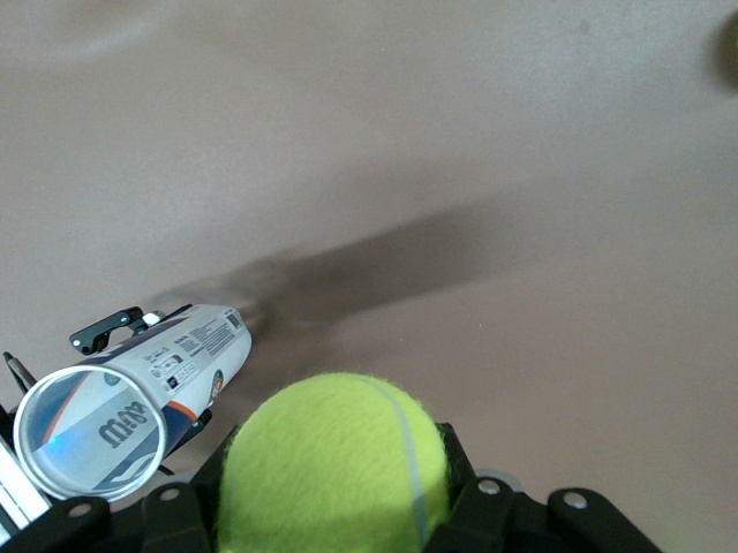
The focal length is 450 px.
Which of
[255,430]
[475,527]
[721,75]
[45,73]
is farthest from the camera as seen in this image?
[45,73]

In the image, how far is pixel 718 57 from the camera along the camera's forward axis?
36.2 cm

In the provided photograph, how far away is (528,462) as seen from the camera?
0.527m

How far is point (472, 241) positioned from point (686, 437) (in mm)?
319

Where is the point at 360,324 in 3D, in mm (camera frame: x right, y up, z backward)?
(-13, -52, -509)

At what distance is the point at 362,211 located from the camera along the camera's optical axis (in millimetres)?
465

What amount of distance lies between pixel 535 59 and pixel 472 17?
6.6cm

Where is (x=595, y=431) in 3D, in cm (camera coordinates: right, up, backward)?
(25.1, -17.2, -49.7)

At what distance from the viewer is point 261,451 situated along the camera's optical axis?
118 millimetres

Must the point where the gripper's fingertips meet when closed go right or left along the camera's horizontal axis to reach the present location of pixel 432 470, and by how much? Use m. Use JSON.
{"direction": "right", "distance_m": 0.027}

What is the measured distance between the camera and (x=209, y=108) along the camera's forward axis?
456 mm

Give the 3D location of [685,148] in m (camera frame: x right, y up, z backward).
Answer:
(0.275, 0.115, -0.388)

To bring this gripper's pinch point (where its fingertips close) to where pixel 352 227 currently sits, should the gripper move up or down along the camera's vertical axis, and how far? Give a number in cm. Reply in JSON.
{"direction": "up", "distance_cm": 11.3}

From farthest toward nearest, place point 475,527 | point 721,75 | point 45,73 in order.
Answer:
point 45,73 > point 721,75 > point 475,527

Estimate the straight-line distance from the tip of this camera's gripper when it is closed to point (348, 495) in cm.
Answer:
5.6

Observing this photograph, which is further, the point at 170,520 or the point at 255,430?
the point at 255,430

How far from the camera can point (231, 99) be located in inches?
17.70

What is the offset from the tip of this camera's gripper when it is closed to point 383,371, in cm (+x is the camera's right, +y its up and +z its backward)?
(2.4, -5.0, -36.0)

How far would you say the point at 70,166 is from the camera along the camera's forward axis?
0.507 metres

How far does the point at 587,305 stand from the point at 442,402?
194 mm

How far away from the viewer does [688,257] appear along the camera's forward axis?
0.417 metres

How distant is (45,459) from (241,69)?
0.365 m

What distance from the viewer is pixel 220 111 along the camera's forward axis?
0.455m

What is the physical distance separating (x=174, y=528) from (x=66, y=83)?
54.5 centimetres

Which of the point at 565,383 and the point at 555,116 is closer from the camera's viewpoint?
the point at 555,116

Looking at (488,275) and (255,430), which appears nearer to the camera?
(255,430)

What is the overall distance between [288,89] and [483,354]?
0.343 meters
